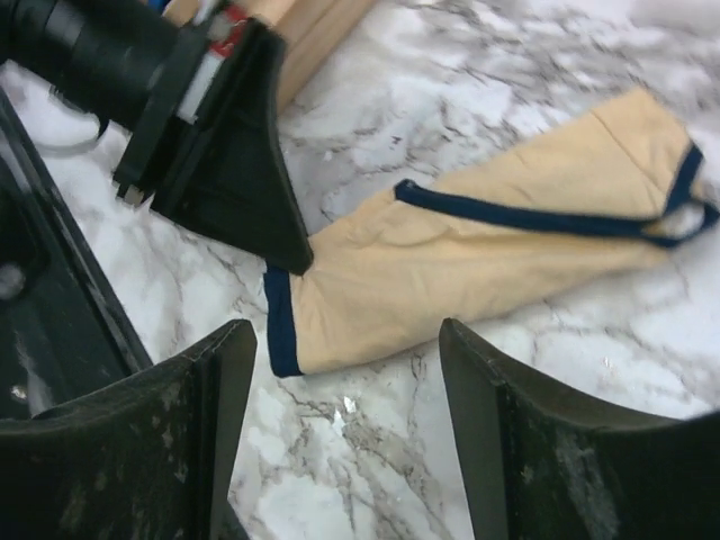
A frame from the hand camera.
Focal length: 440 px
what depth is pixel <468, 118> at
Use mm.
Approx. 257 millimetres

For the log: distance between pixel <420, 255> and pixel <162, 84> in mm?
Approx. 136 millimetres

In this picture, how far from the camera is pixel <162, 84> in mm?
Approx. 175 millimetres

distance from camera to pixel <420, 255> in mm?
Approx. 221 millimetres

